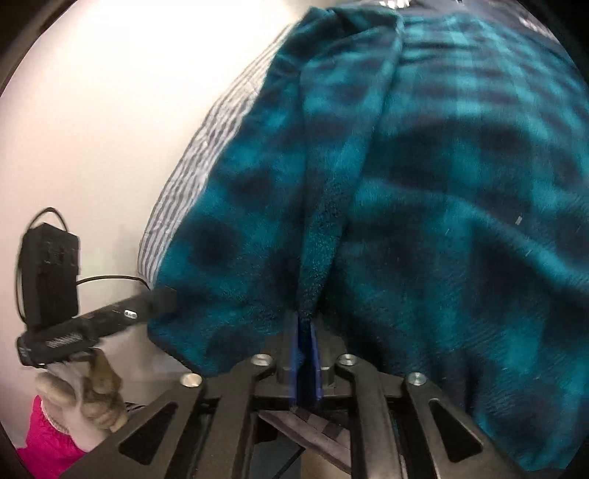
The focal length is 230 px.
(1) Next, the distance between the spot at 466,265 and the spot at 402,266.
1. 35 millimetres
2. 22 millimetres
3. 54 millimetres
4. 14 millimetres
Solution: 1.
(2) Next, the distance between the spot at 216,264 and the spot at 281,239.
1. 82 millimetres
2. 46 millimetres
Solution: 2.
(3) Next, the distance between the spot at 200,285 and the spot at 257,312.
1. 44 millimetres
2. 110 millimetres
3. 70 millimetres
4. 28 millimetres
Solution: 1.
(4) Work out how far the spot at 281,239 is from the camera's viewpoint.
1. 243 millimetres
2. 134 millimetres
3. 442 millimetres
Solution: 2.
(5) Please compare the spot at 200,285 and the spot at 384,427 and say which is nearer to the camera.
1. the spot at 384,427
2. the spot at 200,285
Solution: 1.
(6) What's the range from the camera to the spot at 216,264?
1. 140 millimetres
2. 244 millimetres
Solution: 1.
